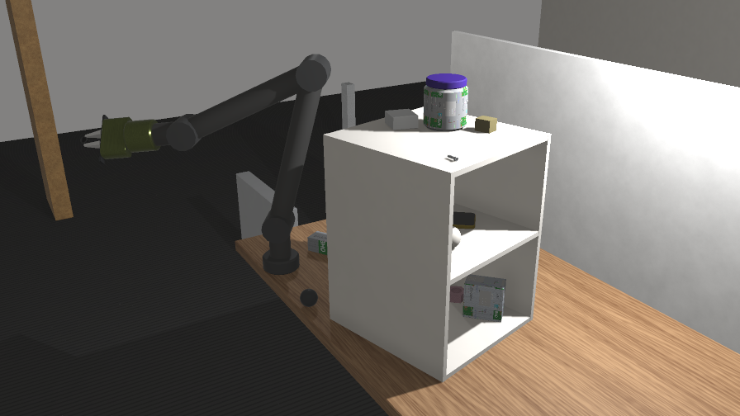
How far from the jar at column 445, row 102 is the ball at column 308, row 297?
Around 0.52 meters.
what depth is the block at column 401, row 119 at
Around 1.31 meters.
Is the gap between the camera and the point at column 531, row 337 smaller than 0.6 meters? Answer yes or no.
No.
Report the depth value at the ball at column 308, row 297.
Around 1.47 meters.
